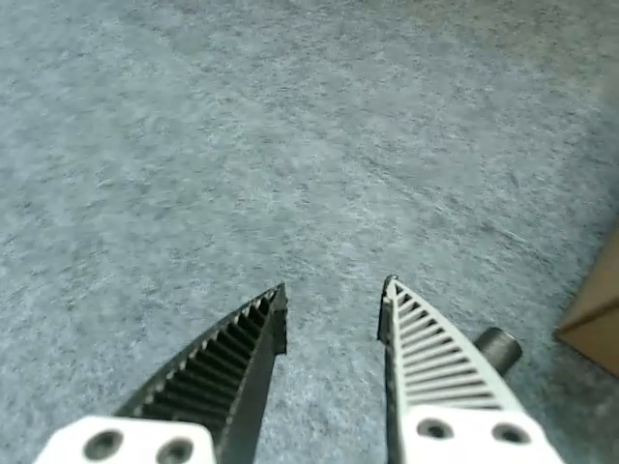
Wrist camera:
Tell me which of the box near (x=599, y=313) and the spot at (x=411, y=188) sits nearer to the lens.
The box near (x=599, y=313).
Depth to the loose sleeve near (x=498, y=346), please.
18 cm.
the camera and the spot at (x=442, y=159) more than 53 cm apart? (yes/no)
No.
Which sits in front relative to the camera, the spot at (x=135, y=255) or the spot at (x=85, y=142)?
The spot at (x=135, y=255).
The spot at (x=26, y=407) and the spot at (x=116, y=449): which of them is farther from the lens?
The spot at (x=26, y=407).
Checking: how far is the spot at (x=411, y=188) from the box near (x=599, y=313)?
11 cm.
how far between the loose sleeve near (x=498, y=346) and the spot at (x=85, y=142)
24 cm.
